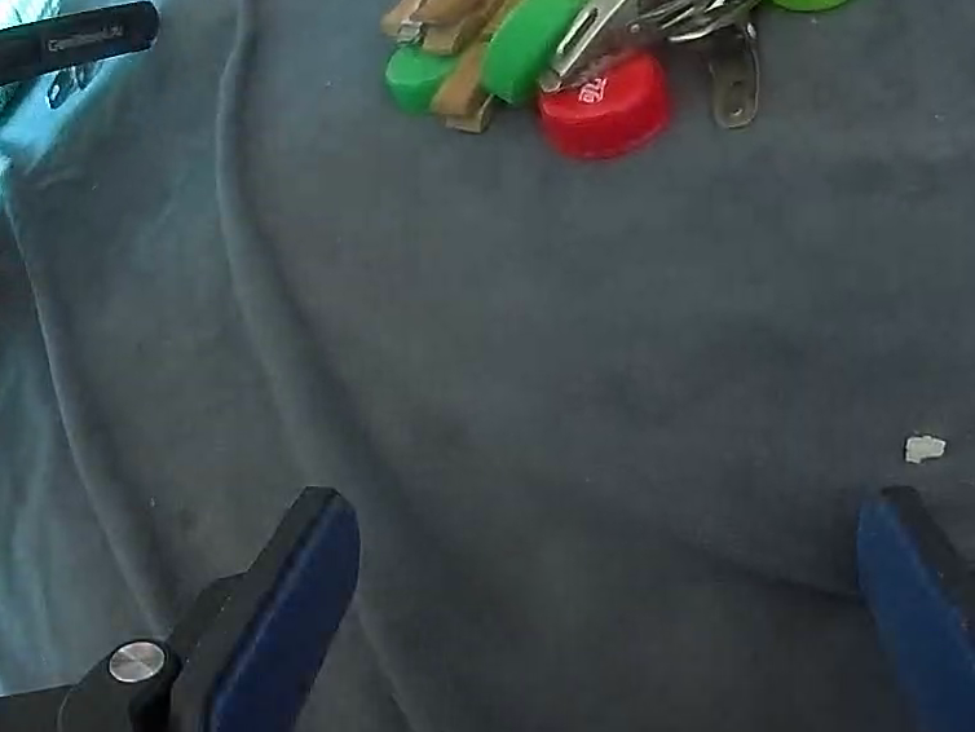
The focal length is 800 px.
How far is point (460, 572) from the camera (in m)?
0.135
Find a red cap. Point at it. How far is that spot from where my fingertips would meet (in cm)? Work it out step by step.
Where the fingertips would meet: pixel (612, 506), depth ≈ 12.9 cm
Red cap: pixel (618, 107), depth ≈ 17.0 cm
Forward = object depth - fingertip depth = 17.0 - 12.9 = 4.1 cm
Right of the fingertips ≈ 0.2 cm
Down from the fingertips ≈ -7.5 cm
Total distance = √(forward² + right² + down²) = √(4.1² + 0.2² + (-7.5)²) = 8.5 cm
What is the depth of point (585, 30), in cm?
17.3
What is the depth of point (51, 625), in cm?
16.0
